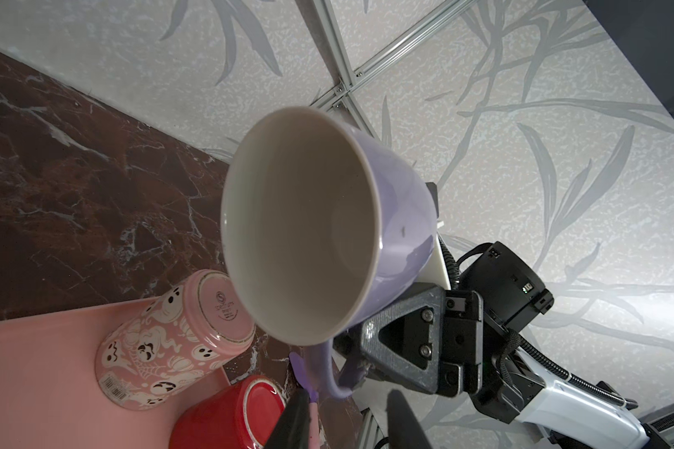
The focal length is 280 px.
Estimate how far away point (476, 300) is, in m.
0.20
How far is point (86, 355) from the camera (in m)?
0.25
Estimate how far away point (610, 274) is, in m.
0.64
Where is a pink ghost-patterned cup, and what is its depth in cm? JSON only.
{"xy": [191, 331], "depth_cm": 23.3}
